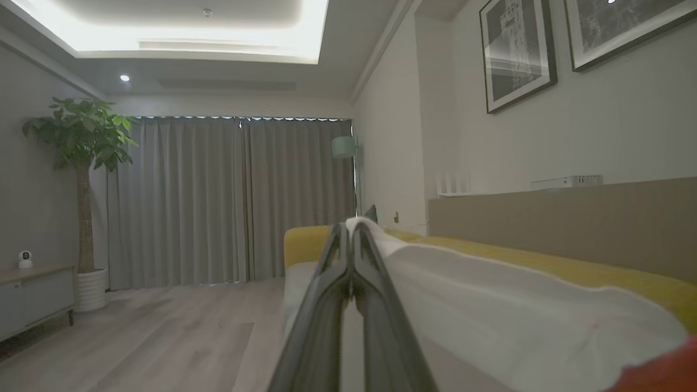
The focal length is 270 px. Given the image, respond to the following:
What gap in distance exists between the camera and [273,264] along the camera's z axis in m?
3.445

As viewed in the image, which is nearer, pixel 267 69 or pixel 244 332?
pixel 244 332

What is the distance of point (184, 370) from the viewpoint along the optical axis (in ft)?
4.608

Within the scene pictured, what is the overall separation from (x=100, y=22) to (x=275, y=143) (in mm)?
1943

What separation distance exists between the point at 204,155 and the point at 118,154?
96.2cm

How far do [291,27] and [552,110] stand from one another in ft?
7.238

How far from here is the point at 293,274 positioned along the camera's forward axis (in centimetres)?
214.8

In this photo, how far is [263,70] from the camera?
9.846 ft

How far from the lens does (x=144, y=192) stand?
3.211m

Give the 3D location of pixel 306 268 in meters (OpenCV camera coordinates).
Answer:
(-0.347, 0.609, 2.231)

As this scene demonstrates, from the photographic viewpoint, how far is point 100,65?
2.701 m

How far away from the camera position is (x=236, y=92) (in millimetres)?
3480

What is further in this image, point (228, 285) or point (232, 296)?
point (228, 285)

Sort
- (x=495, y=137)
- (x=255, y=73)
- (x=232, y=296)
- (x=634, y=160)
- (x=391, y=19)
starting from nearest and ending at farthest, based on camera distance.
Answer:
(x=634, y=160) → (x=495, y=137) → (x=391, y=19) → (x=232, y=296) → (x=255, y=73)

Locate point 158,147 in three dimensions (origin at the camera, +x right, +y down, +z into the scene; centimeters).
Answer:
(-233.0, -59.3, 328.2)

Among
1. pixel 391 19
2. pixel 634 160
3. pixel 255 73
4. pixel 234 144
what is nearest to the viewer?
pixel 634 160

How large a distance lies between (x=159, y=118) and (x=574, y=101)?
3981mm

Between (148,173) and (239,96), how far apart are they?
145.5 centimetres

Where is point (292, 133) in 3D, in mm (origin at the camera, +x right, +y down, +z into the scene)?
(-742, -830, 3625)

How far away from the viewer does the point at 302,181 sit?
3605mm

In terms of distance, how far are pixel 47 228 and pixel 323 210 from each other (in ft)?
8.906

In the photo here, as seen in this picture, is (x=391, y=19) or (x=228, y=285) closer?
(x=391, y=19)

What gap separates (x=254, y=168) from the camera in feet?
11.454
